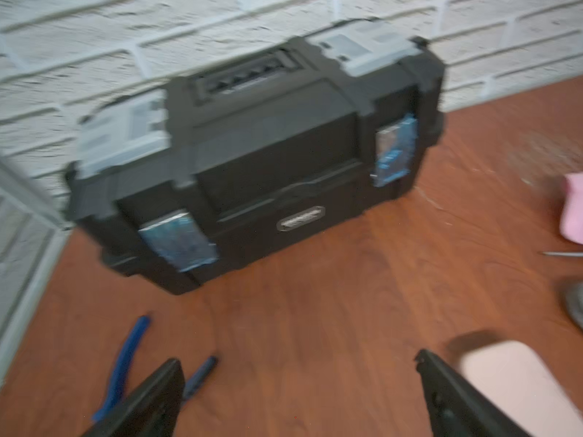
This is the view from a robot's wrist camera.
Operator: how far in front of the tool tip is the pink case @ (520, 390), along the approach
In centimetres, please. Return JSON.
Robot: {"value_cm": 6.8}
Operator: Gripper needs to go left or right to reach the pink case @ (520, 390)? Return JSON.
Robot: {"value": "right"}
